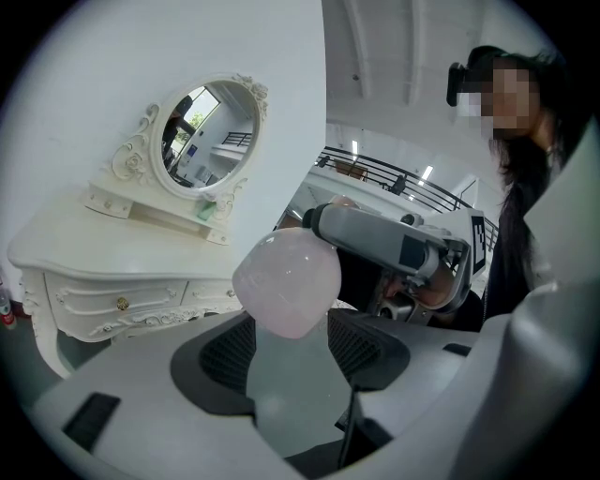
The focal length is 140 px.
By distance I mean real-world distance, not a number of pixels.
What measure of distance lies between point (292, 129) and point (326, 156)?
10.660ft

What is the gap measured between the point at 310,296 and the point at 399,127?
5.404 metres

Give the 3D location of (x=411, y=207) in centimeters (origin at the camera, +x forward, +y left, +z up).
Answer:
(236.3, -225.9, 64.0)

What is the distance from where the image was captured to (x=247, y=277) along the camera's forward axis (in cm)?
8.5

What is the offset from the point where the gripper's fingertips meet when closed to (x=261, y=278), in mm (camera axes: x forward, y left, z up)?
(-26, 31, 29)

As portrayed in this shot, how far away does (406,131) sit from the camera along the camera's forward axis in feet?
9.844

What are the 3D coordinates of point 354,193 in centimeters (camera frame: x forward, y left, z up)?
(287.8, -122.8, 100.2)

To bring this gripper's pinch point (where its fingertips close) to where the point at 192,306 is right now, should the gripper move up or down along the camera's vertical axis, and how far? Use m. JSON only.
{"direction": "down", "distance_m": 0.185}

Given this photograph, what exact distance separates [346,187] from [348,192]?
0.138m

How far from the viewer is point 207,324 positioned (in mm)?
63

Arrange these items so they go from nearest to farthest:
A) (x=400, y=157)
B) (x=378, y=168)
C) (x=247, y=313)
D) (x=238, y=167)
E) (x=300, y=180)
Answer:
(x=247, y=313) < (x=238, y=167) < (x=300, y=180) < (x=378, y=168) < (x=400, y=157)

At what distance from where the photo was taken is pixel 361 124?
360.3cm

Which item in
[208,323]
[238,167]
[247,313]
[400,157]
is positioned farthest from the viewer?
[400,157]

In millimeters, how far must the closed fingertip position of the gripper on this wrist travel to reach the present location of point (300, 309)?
27

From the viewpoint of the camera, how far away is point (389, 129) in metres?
3.274

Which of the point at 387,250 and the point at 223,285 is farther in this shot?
the point at 223,285

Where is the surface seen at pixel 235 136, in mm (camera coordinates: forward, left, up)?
(4989, 2687, 4436)

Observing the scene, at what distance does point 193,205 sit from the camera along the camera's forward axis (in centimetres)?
60.0

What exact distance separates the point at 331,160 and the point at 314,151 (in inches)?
100.06

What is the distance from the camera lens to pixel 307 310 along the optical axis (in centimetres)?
8.6

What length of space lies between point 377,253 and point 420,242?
30 mm

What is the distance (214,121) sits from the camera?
415.2 centimetres

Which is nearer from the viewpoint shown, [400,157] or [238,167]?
[238,167]

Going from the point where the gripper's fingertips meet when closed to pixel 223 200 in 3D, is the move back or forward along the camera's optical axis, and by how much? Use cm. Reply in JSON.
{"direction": "forward", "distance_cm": 61.6}

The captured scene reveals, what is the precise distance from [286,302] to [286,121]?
3.481 feet

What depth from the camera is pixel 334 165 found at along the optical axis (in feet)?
11.187

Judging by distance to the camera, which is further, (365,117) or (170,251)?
(365,117)
